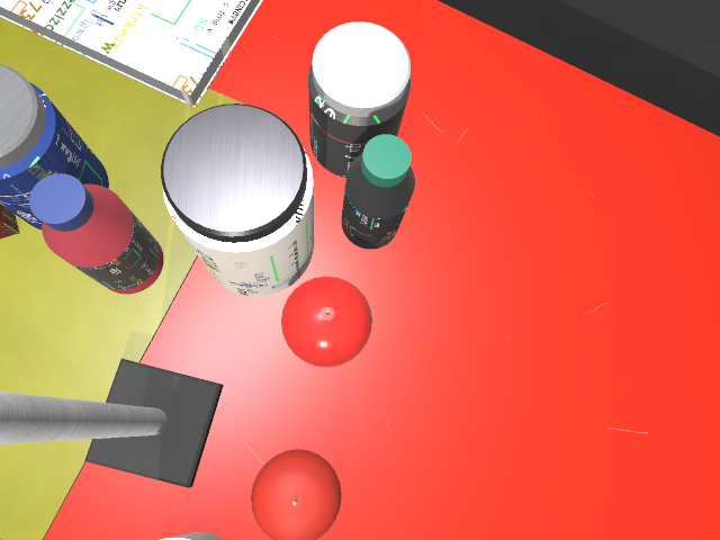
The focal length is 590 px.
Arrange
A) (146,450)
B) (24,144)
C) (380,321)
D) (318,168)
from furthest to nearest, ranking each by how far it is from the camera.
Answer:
1. (318,168)
2. (380,321)
3. (146,450)
4. (24,144)

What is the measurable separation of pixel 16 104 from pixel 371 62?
217 mm

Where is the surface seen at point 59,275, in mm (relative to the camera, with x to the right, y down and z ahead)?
(-228, 4, 443)

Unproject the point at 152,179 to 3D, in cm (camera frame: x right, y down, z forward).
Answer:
(-16.6, -7.2, 46.8)

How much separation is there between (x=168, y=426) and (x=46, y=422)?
0.615 feet

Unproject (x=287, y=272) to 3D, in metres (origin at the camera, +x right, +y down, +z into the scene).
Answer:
(-0.051, 0.002, 0.408)

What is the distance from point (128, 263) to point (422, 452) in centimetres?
24.7

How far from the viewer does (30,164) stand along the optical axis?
0.355 m

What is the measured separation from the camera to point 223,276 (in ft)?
1.304

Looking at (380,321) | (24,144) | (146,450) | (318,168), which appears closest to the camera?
(24,144)

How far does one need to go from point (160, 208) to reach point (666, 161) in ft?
1.408

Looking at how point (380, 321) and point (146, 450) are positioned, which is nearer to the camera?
point (146, 450)

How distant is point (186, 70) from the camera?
0.472 meters

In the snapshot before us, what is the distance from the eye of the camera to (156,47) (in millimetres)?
475

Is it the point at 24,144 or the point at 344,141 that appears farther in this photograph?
the point at 344,141

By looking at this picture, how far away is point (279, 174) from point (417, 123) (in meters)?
0.214

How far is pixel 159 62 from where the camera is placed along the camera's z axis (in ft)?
1.549

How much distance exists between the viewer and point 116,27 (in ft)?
1.566

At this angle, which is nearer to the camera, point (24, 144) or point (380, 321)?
point (24, 144)

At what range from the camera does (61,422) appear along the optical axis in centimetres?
23.9

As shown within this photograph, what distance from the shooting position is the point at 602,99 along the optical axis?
0.520 m

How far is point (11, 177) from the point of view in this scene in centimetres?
35.4

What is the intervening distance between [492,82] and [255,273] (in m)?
0.284
